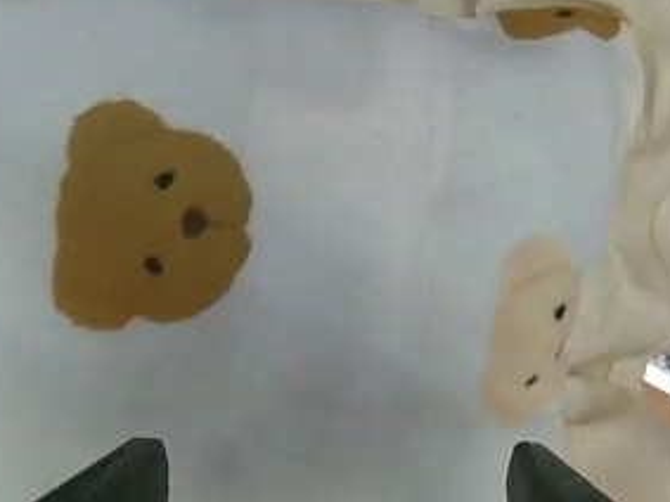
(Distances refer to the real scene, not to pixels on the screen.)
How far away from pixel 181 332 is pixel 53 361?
0.023m

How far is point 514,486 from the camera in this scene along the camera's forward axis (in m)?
0.140

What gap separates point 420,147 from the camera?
0.166 meters

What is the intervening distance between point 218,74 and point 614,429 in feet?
0.354

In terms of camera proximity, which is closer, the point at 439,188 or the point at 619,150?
the point at 439,188

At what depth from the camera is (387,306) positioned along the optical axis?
162 millimetres

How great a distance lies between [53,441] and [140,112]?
0.195ft

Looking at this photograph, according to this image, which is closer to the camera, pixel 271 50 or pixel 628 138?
pixel 271 50

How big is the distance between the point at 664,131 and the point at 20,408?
0.141m

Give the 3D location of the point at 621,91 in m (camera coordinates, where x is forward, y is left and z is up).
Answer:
(0.191, -0.059, 0.033)

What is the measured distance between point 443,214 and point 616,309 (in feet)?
0.184

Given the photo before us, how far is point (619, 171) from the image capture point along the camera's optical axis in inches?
7.43

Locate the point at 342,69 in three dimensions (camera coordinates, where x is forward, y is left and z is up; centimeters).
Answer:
(17.0, -0.2, 3.2)

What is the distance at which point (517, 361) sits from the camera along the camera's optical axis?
173mm

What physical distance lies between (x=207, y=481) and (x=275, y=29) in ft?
0.271

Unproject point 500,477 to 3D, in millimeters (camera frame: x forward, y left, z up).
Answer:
(175, -32, -44)

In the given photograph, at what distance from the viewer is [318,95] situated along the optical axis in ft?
0.548

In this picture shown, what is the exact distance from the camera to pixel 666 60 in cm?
19.8

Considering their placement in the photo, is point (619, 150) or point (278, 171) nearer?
point (278, 171)

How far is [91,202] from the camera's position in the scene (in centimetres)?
15.9

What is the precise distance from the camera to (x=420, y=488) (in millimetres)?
170
